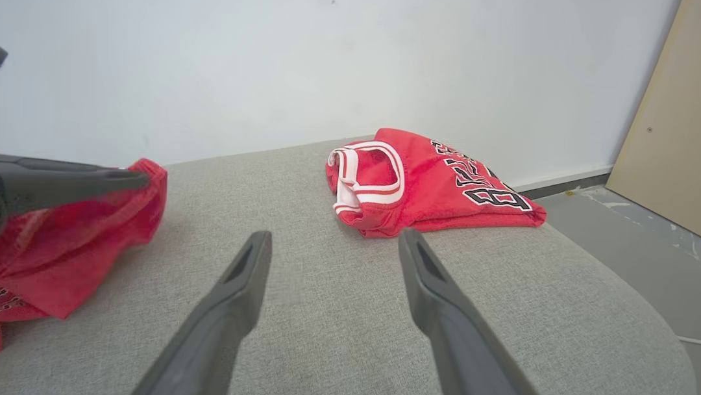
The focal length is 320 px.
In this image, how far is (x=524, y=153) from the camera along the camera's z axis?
873 mm

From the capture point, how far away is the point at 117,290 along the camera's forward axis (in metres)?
0.239

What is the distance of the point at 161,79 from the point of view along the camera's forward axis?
566 mm

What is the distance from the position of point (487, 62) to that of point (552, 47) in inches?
6.93

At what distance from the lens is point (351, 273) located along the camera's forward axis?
0.258 m

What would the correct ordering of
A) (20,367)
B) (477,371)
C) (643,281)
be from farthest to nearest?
(643,281) > (20,367) > (477,371)

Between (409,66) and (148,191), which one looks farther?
(409,66)

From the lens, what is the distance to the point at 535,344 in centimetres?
20.8

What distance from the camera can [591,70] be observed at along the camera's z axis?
0.825m

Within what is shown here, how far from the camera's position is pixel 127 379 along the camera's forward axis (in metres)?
0.182

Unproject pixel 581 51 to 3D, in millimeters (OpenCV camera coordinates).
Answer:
(559, -353, 792)

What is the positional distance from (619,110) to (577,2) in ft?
1.202

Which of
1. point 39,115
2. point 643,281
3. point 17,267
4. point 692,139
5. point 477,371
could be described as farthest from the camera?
point 692,139

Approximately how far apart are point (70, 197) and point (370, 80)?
1.919 feet

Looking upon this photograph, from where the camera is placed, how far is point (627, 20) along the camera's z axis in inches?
31.20

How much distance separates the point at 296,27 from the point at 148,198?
0.465m

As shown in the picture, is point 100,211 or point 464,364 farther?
point 100,211

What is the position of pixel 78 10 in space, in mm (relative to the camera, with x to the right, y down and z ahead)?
(-421, -291, 494)

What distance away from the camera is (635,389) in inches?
7.21

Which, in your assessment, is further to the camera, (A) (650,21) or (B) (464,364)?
(A) (650,21)

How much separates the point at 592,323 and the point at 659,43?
103.1 centimetres

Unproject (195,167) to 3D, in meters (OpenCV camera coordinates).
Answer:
(-0.218, -0.043, 0.448)

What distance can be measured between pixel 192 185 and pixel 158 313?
0.657 feet
